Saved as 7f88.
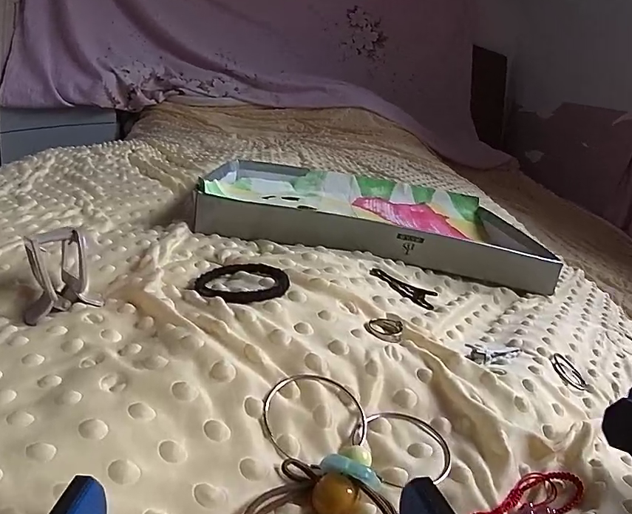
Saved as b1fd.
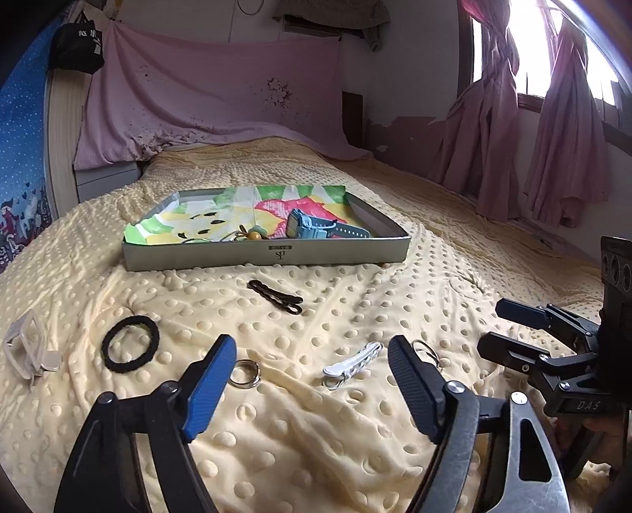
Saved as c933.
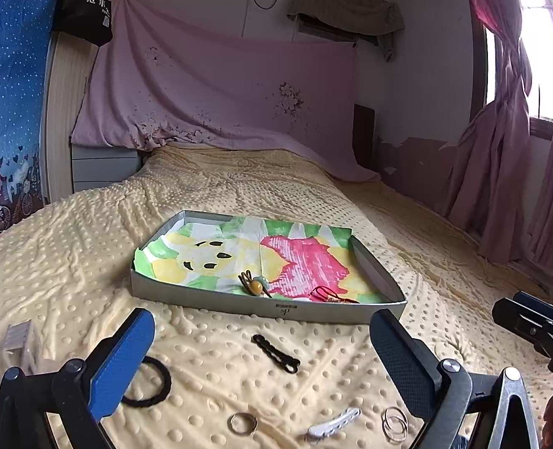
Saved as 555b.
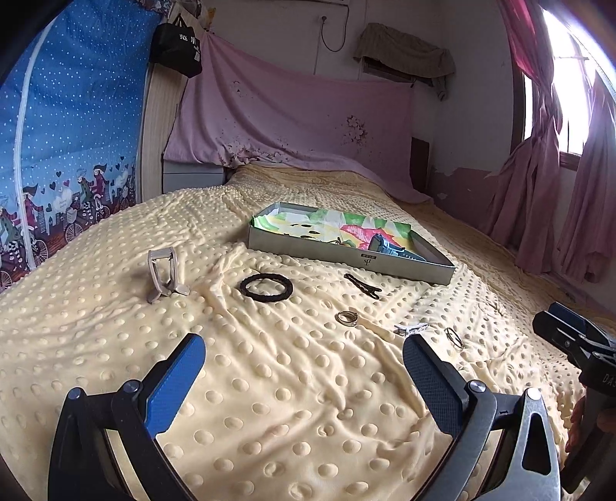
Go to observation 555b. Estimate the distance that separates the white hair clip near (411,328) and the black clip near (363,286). Straight line: 94 mm.
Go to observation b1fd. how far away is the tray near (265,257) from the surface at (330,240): Around 71 mm.
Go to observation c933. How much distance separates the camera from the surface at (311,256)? I'd say 467 mm.
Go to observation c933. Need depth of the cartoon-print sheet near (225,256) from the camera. I'd say 403 mm.
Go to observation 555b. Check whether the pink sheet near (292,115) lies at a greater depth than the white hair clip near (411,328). Yes
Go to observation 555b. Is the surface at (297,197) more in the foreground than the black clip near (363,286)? No
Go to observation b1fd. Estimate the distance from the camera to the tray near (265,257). 250 mm.
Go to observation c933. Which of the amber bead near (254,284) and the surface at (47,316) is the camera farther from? The amber bead near (254,284) is further.
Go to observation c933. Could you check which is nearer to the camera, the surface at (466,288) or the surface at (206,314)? Pretty sure it's the surface at (206,314).
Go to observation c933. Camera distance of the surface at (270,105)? It's about 1535 mm away.
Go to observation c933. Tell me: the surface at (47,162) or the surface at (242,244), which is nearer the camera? The surface at (242,244) is nearer.
